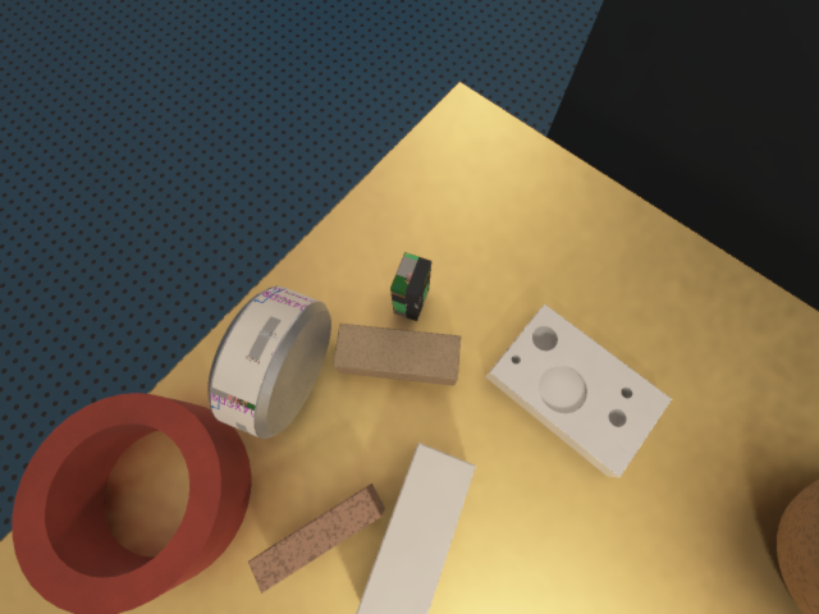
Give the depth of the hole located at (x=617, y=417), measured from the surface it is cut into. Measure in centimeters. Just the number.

1

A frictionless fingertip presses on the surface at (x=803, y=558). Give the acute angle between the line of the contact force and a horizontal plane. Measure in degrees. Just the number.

11

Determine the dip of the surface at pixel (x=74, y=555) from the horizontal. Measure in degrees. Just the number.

90

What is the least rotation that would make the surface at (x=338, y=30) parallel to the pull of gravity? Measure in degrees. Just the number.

90

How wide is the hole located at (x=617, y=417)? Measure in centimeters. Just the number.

1

